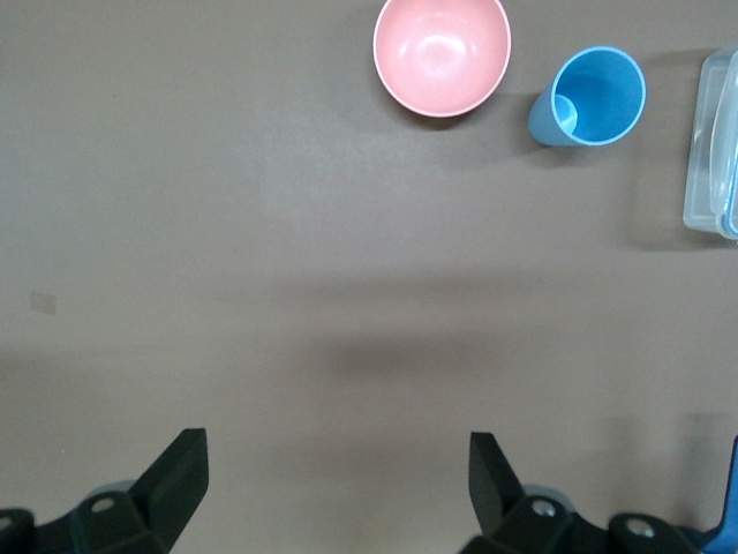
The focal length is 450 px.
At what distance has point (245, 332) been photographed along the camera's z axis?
54.2 cm

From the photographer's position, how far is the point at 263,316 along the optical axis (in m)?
0.539

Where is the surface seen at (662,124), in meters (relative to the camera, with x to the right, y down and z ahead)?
(0.330, -0.175, 0.501)

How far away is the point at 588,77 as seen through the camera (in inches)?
17.31

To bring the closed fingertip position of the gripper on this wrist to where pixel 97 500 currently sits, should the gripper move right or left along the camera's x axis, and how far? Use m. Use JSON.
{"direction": "left", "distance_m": 0.055}

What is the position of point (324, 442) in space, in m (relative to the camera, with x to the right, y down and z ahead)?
(-0.060, 0.206, 0.561)

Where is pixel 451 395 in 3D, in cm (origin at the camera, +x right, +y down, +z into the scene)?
(9.8, 14.4, 55.0)

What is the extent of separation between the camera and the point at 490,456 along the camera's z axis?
0.422 ft

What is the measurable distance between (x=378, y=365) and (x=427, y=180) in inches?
8.95

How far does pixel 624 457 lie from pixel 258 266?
514 mm

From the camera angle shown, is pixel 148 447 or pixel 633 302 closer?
pixel 633 302

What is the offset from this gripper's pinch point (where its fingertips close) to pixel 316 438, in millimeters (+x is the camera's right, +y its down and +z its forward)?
(-59, 141, 397)

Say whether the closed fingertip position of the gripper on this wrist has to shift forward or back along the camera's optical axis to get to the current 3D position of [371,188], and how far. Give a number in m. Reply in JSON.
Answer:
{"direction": "forward", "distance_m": 0.351}

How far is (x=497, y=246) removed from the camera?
0.523 m

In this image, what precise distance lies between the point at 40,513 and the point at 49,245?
354mm

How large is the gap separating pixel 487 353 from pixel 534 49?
352mm

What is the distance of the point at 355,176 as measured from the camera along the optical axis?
51.3 cm

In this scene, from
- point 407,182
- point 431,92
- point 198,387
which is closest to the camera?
point 431,92

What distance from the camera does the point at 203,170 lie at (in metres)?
0.514

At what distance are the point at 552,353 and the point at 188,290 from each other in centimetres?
44.7

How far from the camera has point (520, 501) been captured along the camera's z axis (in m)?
0.110

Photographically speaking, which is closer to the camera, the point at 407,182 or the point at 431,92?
the point at 431,92

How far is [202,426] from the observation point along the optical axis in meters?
0.560

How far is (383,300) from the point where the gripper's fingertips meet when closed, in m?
0.372

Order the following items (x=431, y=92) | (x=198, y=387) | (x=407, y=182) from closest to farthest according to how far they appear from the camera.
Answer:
(x=431, y=92), (x=407, y=182), (x=198, y=387)

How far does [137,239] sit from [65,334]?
15.4cm

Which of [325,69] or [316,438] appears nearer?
[325,69]
